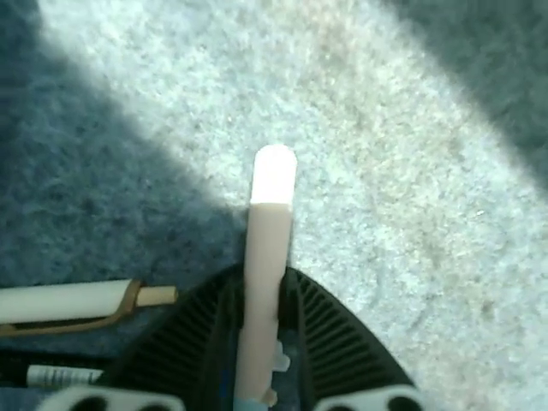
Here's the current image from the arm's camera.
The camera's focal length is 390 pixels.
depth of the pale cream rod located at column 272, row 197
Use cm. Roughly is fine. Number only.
11
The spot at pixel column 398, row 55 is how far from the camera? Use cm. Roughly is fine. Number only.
10
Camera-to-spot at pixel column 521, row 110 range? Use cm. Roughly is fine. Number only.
10
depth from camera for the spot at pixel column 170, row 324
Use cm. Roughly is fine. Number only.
10
